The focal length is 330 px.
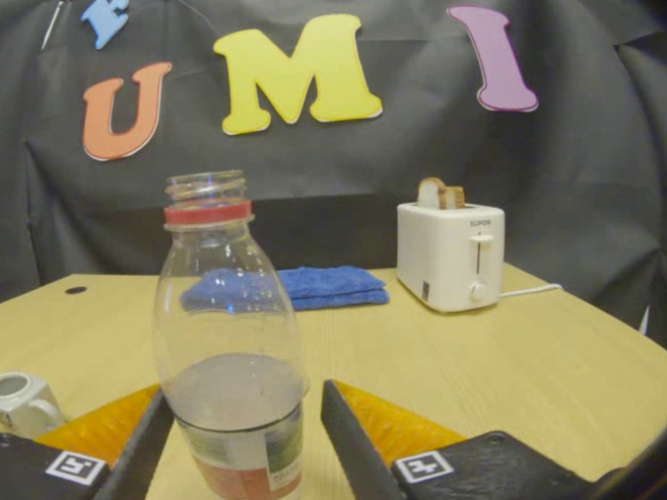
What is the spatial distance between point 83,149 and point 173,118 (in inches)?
13.80

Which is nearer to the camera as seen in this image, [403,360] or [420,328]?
[403,360]

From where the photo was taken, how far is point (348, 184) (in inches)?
25.45

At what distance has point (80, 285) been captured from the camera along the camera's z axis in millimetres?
623

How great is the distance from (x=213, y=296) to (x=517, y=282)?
0.590 metres

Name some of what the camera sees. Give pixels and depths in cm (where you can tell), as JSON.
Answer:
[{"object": "teapot", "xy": [16, 398]}, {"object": "blue towel", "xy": [331, 285], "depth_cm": 55.6}, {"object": "bottle", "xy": [229, 347], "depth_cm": 10.2}, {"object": "toaster", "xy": [449, 256], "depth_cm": 43.7}, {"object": "table", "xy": [491, 377], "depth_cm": 28.6}]

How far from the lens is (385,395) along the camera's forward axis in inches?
10.95

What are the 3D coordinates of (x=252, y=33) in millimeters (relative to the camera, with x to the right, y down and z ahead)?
(-158, -603, 615)

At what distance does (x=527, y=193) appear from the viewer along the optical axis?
599 mm

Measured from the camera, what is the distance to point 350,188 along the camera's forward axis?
647 mm

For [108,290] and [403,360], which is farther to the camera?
[108,290]

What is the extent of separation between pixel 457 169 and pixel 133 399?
0.663m

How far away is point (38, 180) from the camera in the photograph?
30.23 inches

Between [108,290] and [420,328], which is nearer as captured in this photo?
[420,328]

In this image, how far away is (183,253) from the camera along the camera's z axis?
0.340ft

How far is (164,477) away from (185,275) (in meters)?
0.192

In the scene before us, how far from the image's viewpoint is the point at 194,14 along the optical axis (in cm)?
63.1

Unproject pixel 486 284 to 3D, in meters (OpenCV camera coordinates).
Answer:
(0.228, 0.056, 0.438)
